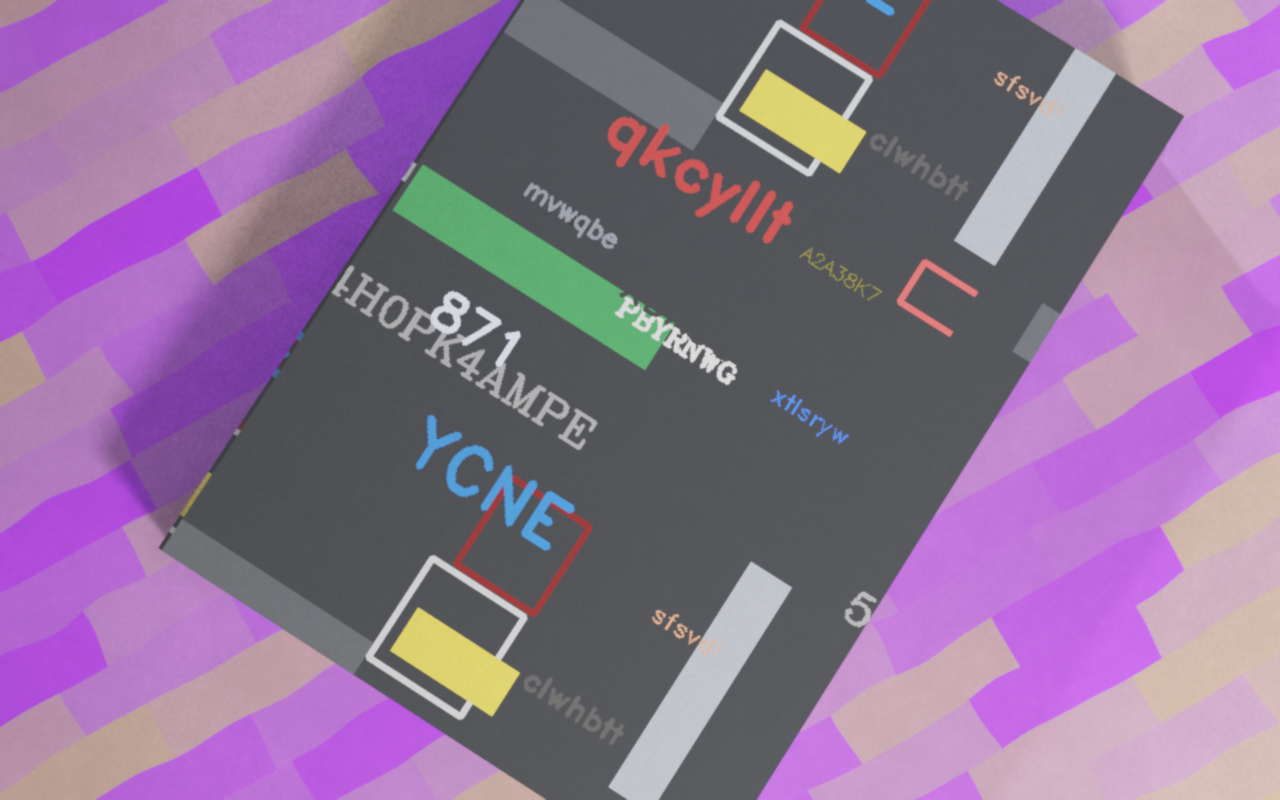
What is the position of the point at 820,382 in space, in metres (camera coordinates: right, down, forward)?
(0.034, -0.003, 0.464)

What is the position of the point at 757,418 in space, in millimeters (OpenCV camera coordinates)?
(22, 4, 463)

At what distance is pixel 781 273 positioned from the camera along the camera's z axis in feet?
1.531

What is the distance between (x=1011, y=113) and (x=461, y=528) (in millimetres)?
133

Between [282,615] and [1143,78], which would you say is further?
[1143,78]

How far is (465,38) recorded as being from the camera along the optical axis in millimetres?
493

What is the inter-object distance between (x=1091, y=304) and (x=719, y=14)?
0.311 feet

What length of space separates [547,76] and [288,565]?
0.106 metres

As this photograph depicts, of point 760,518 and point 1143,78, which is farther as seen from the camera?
point 1143,78

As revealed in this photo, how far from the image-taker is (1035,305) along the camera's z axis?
0.466 m

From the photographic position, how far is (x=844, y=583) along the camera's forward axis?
460mm

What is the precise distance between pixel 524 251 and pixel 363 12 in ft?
0.217

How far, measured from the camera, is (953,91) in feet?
1.544

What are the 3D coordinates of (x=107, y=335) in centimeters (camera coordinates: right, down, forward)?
(-10.6, -1.3, 48.6)

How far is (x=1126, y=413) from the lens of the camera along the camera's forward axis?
0.485 metres

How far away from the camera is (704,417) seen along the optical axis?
0.463 m

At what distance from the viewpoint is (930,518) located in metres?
0.462

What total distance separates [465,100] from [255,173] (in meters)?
0.049

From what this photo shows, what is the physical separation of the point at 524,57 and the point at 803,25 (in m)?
0.054

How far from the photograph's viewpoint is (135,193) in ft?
1.604
